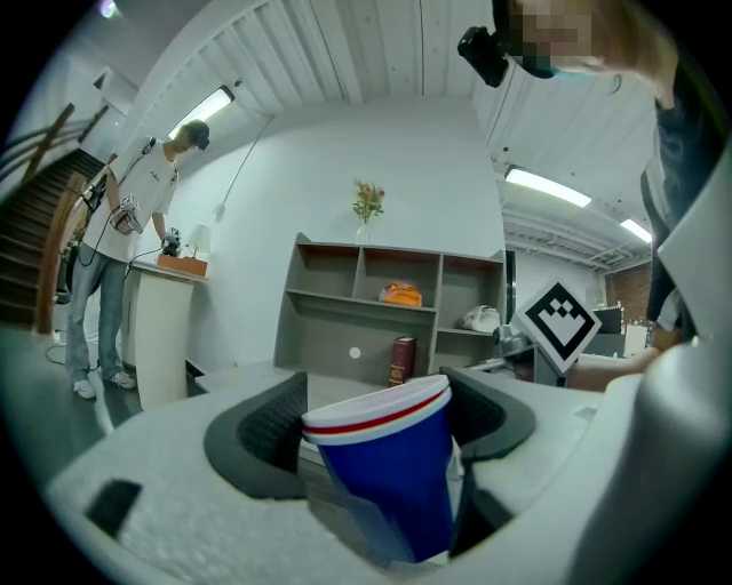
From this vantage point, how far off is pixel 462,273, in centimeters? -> 70.8 cm from the camera.
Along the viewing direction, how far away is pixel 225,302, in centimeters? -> Looks like 93.4 cm.
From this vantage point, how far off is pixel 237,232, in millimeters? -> About 1010 mm.
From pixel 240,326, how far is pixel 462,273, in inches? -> Close to 48.5 in.
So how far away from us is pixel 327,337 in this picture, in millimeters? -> Roughly 763 mm.
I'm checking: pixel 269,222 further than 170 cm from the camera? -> no
